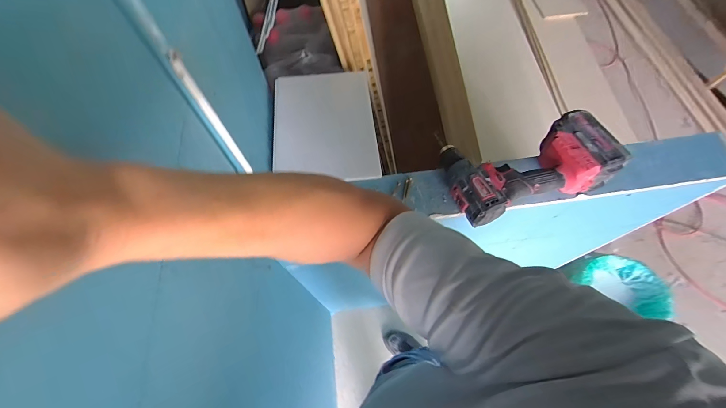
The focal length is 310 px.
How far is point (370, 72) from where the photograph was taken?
782mm

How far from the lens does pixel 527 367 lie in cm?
18.8

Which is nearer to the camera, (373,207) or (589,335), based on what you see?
(589,335)

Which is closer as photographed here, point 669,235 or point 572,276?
point 572,276

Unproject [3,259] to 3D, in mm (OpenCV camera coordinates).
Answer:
(-113, 17, 99)

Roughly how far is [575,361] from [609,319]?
0.111 ft

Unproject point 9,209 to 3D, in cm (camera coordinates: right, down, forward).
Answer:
(-11.1, 0.2, 9.9)

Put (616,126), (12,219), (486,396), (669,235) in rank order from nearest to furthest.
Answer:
1. (12,219)
2. (486,396)
3. (669,235)
4. (616,126)

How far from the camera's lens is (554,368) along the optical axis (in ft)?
0.582

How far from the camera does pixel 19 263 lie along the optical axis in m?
0.104

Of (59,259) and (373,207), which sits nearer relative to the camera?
(59,259)

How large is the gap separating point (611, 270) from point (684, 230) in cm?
59.0

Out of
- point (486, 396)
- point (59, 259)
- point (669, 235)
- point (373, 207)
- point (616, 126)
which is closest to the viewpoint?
point (59, 259)

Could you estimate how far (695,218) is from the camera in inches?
55.41

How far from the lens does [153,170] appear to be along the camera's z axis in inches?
6.68

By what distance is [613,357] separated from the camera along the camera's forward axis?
0.167 metres

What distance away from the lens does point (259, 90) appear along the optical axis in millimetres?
578

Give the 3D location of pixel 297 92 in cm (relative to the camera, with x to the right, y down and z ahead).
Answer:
(-12.8, -21.8, 61.6)

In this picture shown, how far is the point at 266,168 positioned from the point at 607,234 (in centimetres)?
84.4

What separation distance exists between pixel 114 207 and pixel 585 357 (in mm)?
254

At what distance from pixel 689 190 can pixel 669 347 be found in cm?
55.5

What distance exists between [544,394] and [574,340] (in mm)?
35

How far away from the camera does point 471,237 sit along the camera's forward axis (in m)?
1.068
